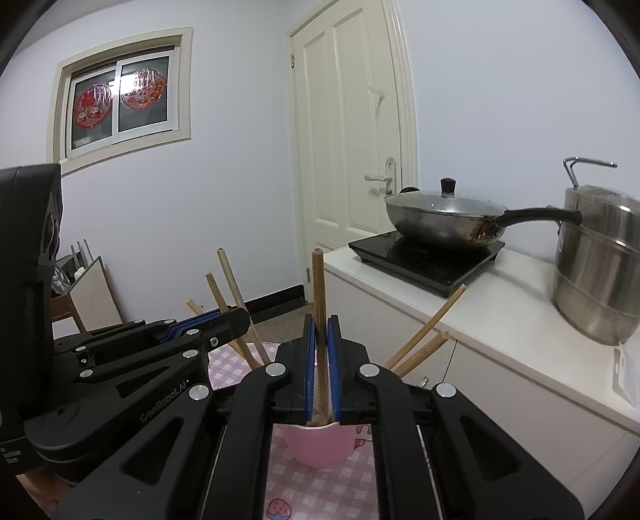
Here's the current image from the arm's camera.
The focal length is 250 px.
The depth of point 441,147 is 69.8 centimetres.
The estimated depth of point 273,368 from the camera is 7.6 centimetres.
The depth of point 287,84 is 134.8 centimetres.
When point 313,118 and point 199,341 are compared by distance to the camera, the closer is point 199,341.
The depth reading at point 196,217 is 134.6 centimetres.
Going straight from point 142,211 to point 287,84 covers 122.9 centimetres.
